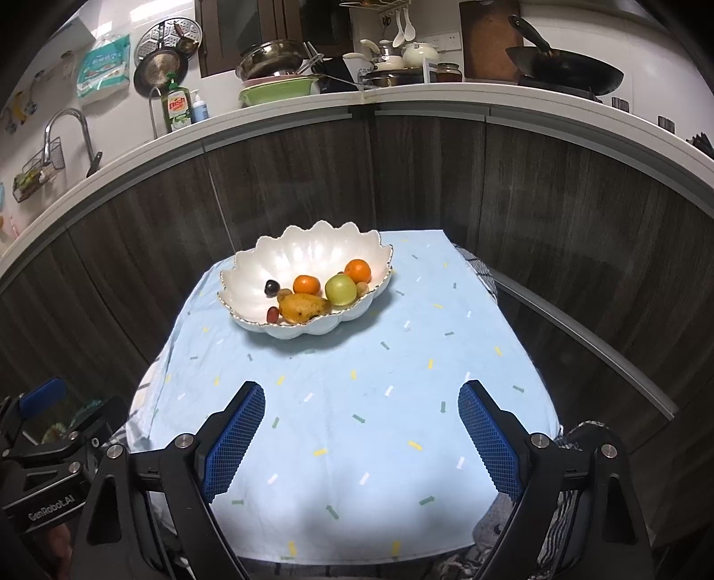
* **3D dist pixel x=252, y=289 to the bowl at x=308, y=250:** 5.3 inches
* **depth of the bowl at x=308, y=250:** 20.6 inches
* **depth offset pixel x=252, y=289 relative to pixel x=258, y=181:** -5.0 inches
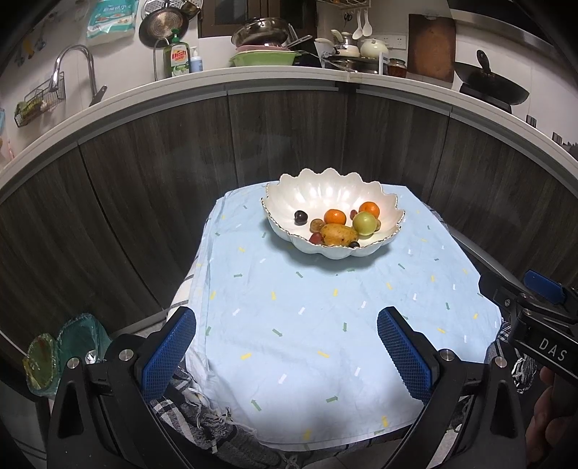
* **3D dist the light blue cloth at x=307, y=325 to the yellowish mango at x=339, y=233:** 6.7 inches
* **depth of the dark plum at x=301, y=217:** 17.5 inches
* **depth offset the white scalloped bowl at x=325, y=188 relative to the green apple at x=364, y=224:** 4.8 inches
